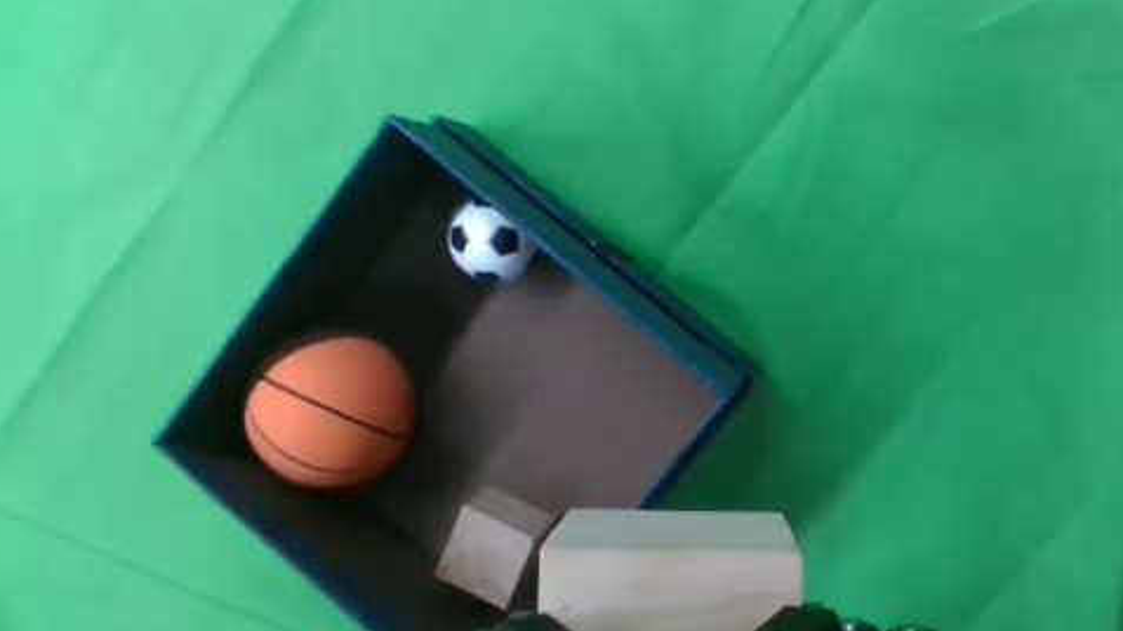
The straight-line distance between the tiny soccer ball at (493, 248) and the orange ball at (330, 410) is 3 in.
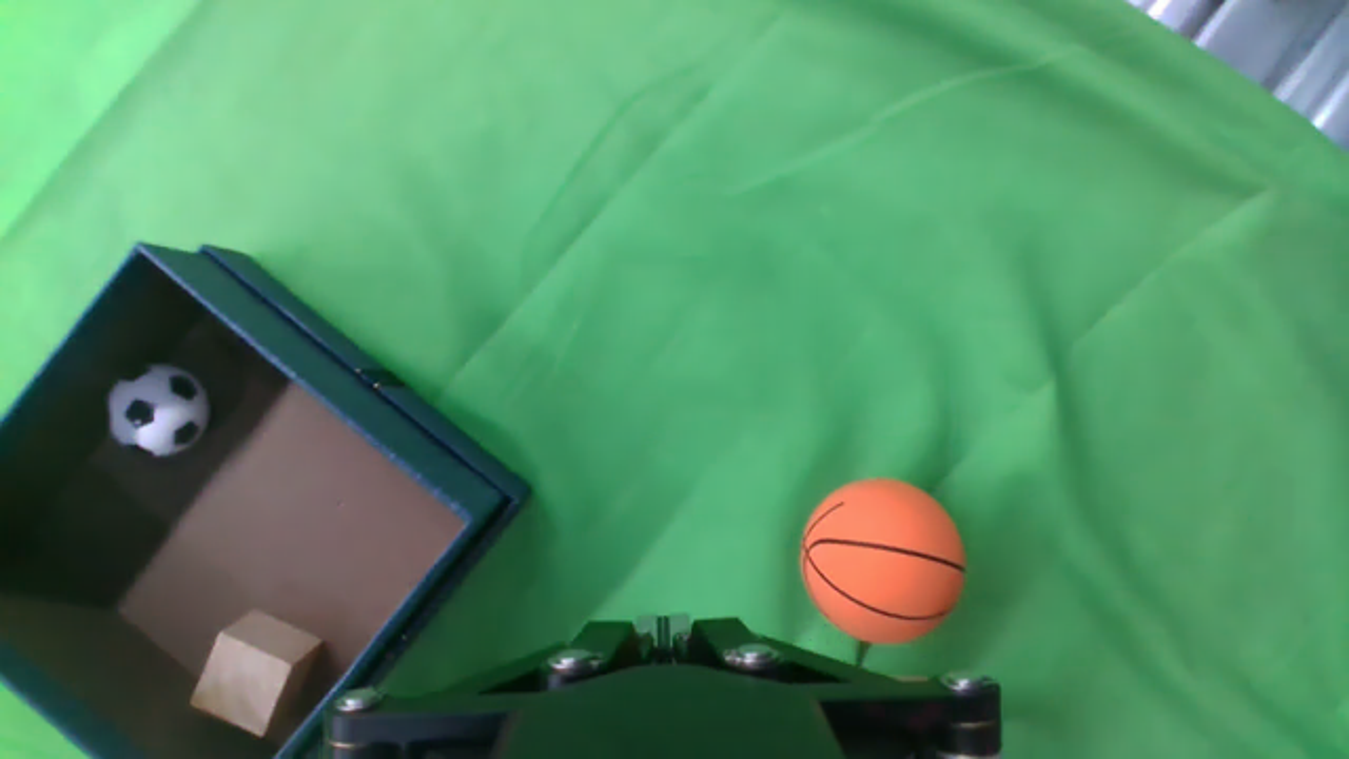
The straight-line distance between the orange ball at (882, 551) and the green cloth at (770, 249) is 5 in.
